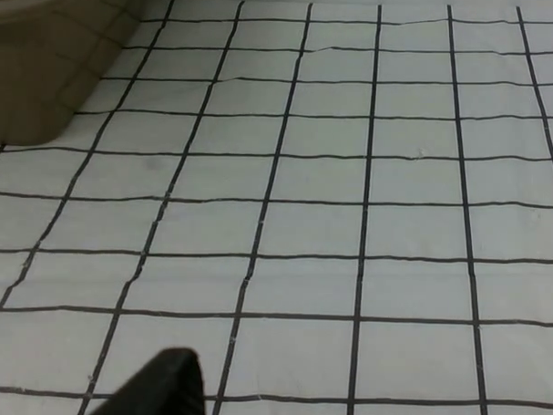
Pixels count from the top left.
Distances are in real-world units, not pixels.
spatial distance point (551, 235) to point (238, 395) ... 156 millimeters
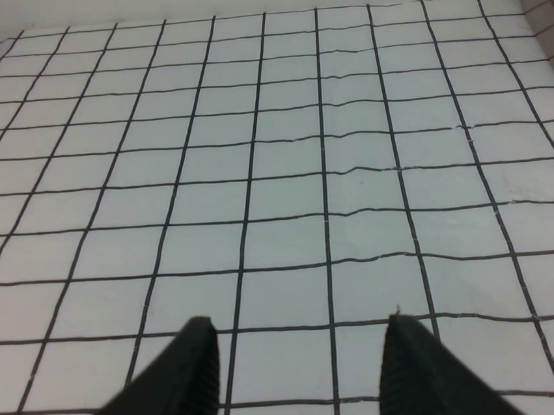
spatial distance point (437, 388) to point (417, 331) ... 21 millimeters
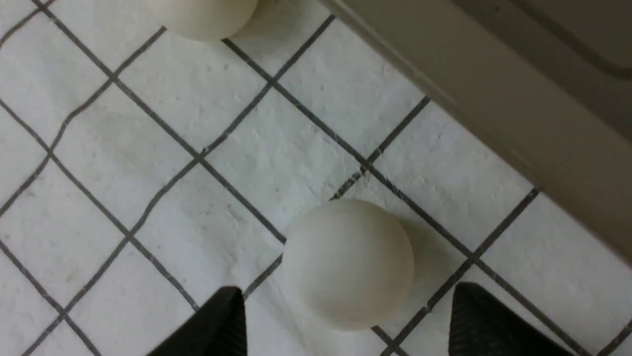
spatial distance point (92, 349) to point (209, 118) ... 97 millimeters
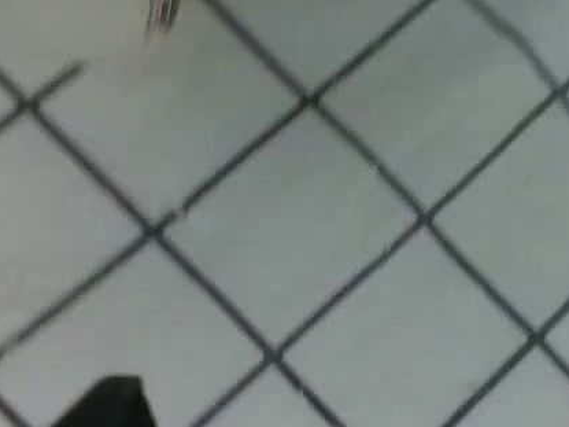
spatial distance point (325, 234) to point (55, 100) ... 72 millimeters
